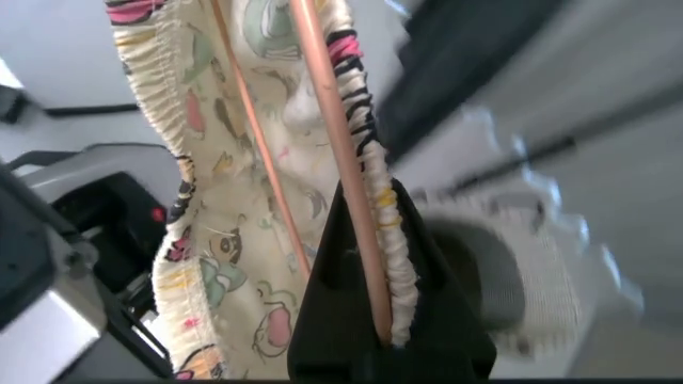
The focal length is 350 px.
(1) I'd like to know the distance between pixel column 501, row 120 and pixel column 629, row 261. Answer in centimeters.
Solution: 79.7
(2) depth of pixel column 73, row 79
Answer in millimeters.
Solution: 1015
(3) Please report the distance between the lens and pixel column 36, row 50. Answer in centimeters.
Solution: 100.2
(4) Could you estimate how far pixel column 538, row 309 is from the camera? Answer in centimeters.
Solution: 92.6
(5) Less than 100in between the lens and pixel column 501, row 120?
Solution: Yes.
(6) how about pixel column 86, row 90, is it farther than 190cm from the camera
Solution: No.
